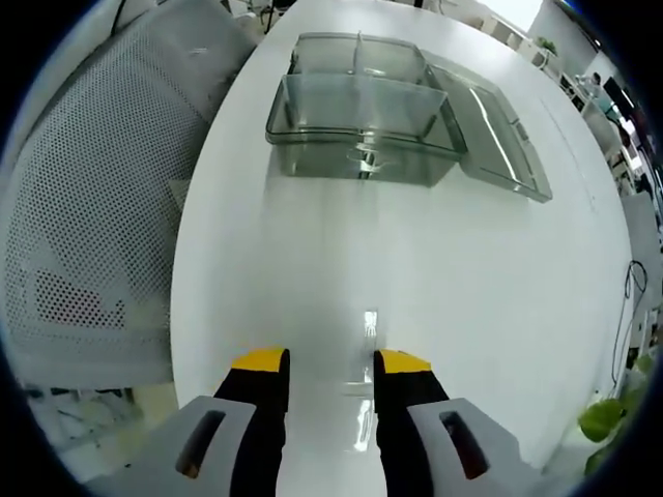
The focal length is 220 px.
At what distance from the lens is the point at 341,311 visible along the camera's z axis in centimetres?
12.4

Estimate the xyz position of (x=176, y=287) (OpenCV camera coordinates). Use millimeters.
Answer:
(-109, 24, 124)

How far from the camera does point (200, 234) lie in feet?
0.436

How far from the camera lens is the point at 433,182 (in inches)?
5.36

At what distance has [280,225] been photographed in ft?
0.443

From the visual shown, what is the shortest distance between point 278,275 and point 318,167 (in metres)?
0.071

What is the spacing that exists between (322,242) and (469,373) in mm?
138

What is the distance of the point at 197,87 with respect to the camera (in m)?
0.154

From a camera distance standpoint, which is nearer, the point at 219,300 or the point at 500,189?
the point at 219,300

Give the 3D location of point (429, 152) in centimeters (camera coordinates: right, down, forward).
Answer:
(5.2, -5.4, 10.1)

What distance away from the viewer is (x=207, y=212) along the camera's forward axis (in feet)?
0.448

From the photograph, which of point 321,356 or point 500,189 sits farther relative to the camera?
point 500,189

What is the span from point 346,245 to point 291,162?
61 millimetres

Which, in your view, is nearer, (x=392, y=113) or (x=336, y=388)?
(x=336, y=388)

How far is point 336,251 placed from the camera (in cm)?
13.2

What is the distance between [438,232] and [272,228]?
110mm

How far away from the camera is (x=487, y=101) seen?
0.145 metres

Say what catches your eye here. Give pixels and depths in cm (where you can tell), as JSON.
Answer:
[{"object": "box", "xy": [357, 140], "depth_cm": 10.0}, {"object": "mesh chair", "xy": [94, 207]}]
